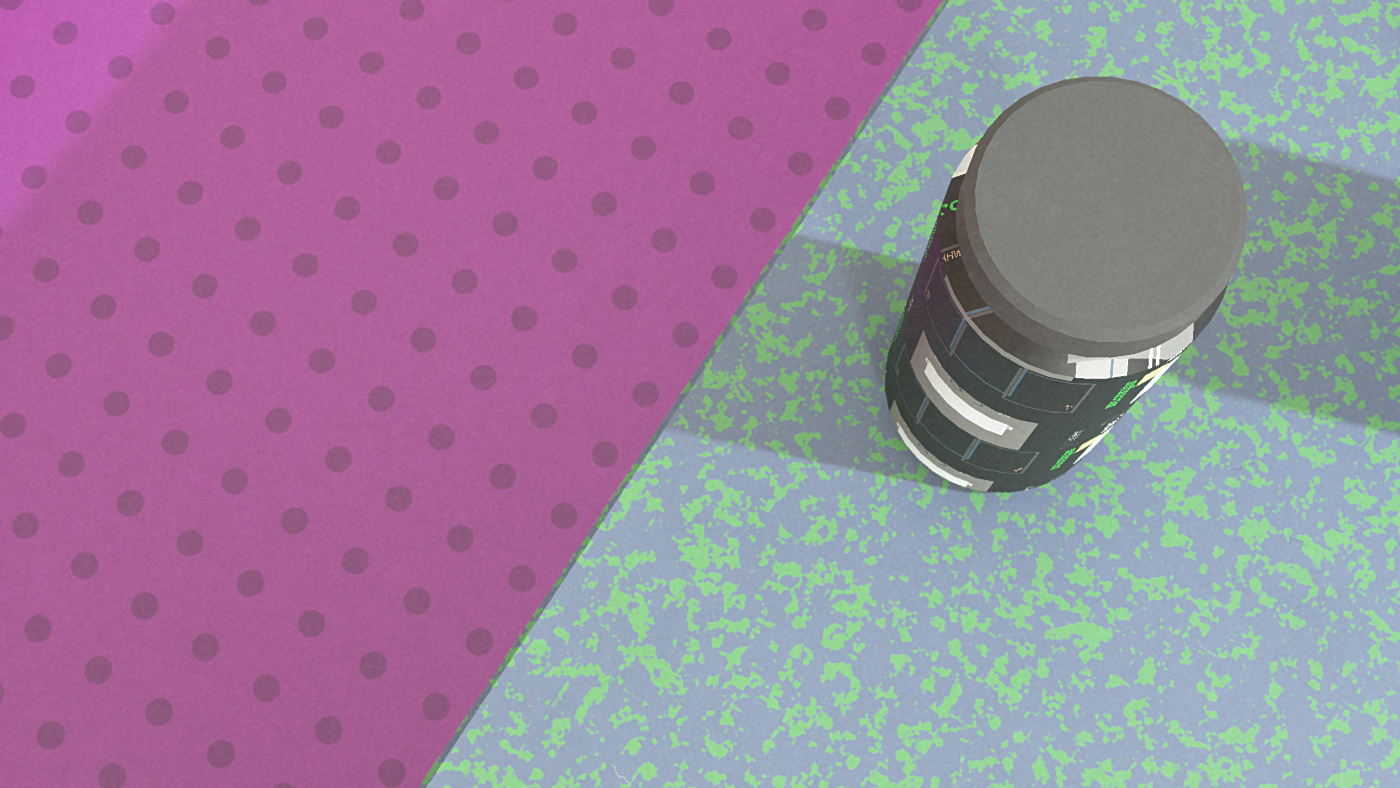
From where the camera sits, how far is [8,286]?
1129 millimetres

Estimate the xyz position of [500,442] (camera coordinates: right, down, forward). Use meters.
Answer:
(-0.125, 0.030, 1.102)

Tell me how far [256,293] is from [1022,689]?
771 millimetres

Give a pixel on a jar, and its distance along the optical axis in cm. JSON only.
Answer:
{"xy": [1062, 279], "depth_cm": 34.4}

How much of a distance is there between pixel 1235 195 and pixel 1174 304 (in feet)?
0.087

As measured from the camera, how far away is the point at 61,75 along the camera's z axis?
1.166m

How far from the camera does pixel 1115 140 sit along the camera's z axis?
352 mm

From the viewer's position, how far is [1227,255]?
0.346 m

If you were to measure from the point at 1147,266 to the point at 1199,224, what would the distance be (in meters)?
0.014

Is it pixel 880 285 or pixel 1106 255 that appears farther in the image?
pixel 880 285

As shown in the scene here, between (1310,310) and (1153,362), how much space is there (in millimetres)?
154

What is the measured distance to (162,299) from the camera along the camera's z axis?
1.126 meters

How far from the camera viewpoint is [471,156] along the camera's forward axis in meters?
1.151

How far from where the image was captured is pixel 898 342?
17.61 inches

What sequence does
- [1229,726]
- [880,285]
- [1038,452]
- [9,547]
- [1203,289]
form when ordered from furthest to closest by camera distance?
[9,547]
[880,285]
[1229,726]
[1038,452]
[1203,289]

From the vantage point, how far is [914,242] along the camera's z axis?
19.59 inches

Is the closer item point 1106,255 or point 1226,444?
point 1106,255

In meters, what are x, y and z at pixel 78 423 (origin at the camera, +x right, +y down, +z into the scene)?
(-0.391, 0.019, 1.106)
